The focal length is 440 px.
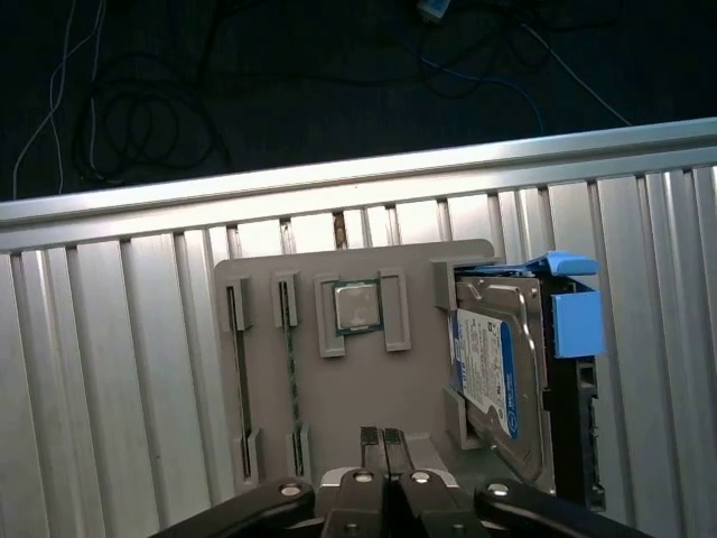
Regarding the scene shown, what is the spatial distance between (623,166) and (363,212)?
0.209 meters

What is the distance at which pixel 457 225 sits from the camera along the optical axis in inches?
13.40

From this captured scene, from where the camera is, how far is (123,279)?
1.077ft

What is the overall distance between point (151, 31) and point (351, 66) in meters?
0.538

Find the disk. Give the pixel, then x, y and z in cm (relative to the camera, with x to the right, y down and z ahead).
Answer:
(499,371), at (7.4, 5.1, 23.2)

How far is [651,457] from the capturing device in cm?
34.9

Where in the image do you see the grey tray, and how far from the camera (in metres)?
[336, 392], 0.327 metres

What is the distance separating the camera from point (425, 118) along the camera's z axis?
1211 millimetres

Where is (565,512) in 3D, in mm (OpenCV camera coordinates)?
(46, 52, 97)

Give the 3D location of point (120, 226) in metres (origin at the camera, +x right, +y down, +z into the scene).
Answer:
(-0.178, -0.036, 0.328)

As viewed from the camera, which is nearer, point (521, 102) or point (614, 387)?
point (614, 387)

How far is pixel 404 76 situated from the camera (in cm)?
120.3

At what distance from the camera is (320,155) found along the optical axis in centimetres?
119.5

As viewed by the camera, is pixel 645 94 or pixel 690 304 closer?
pixel 690 304

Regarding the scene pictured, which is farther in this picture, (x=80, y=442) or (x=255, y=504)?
(x=80, y=442)

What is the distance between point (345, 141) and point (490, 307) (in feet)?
3.402

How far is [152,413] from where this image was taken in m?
0.330

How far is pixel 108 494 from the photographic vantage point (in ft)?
1.077

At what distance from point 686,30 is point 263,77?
120.3cm
